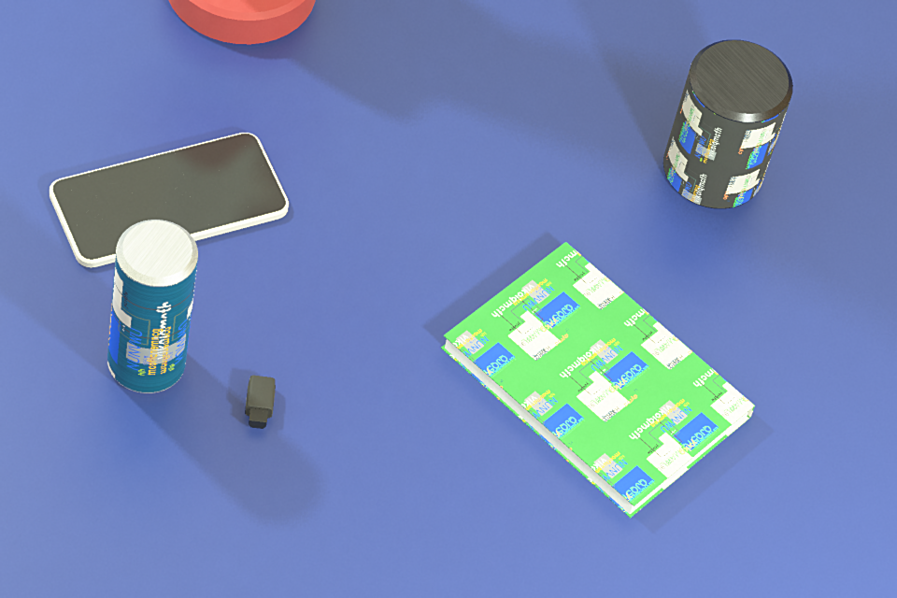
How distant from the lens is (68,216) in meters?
2.302

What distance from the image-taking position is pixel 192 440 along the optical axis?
2219mm

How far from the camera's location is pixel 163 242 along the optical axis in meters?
2.144

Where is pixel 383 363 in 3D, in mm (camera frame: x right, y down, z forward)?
(-45, 45, 2275)

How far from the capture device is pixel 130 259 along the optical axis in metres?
2.133

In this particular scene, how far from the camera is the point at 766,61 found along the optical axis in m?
2.331

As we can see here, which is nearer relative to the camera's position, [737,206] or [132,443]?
[132,443]

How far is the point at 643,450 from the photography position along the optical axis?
224.2 centimetres

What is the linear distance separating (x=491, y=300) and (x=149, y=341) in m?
0.257

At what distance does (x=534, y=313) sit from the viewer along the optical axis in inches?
90.40

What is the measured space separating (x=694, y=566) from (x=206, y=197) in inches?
17.03

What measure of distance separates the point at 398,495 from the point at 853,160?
18.10 inches

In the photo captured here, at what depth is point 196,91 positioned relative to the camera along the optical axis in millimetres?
2390

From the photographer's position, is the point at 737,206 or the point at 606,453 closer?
the point at 606,453

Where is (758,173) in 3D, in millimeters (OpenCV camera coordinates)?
(221, -90, 2366)

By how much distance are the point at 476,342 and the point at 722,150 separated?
226mm
